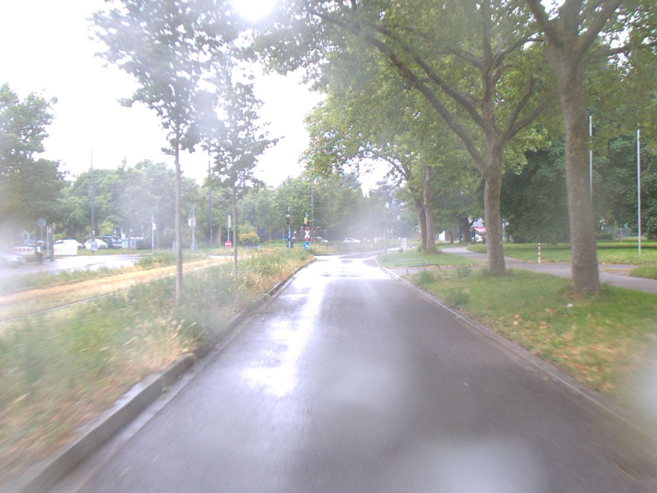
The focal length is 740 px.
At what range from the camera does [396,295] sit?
65.5 feet

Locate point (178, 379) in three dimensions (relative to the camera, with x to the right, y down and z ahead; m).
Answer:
(-1.61, 1.36, 8.08)

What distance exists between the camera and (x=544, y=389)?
7.59 m

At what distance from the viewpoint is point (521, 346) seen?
10.4 metres

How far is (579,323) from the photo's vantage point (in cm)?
1160

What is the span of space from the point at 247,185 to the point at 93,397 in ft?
47.5

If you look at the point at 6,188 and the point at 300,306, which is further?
the point at 6,188

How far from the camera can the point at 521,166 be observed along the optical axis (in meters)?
42.5

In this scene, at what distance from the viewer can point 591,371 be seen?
27.0 feet

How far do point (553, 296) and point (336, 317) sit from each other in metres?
4.61

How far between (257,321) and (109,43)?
5.26 meters

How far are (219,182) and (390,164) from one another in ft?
111

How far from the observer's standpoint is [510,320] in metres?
13.0

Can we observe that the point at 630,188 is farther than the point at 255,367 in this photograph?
Yes

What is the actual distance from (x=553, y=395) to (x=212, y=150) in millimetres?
14263

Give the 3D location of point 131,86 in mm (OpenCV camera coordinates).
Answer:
(-3648, -2819, 13846)

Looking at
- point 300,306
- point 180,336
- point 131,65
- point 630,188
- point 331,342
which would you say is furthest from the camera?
point 630,188

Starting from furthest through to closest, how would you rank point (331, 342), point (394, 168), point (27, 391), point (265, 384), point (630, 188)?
point (394, 168), point (630, 188), point (331, 342), point (265, 384), point (27, 391)

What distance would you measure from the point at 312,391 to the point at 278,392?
330mm

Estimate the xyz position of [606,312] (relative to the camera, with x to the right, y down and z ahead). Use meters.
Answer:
(4.83, 1.09, 12.75)

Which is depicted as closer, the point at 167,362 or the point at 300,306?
the point at 167,362

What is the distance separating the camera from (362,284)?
2507cm

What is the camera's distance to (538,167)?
165 ft
